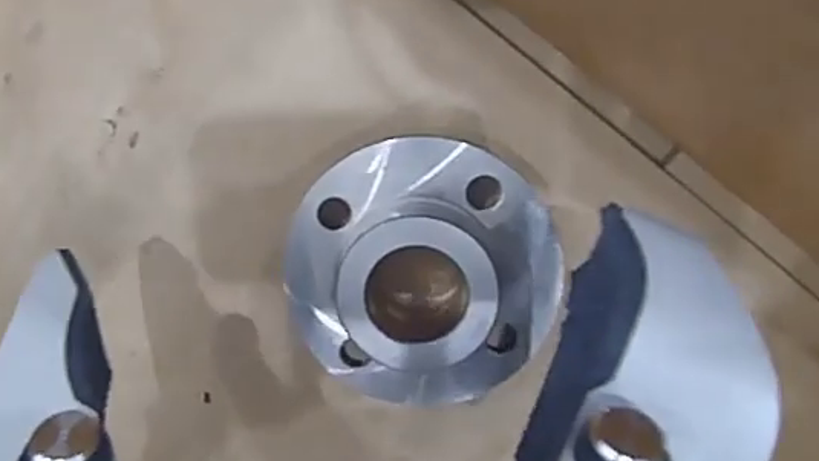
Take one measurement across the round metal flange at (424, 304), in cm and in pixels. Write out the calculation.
Physical span ≈ 5.3 cm
Edges: (424, 137), (424, 405)
Apparent span = 405 - 137 = 268 px
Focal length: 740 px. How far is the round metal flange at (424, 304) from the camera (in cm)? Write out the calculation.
Distance from the camera = focal length · physical span / apparent span = 740 · 5.3 / 268 = 14.6 cm
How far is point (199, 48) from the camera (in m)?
0.147
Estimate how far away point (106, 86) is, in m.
0.152
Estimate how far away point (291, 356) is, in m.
0.157
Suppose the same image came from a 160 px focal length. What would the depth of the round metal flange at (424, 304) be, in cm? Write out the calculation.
Distance from the camera = focal length · physical span / apparent span = 160 · 5.3 / 268 = 3.2 cm
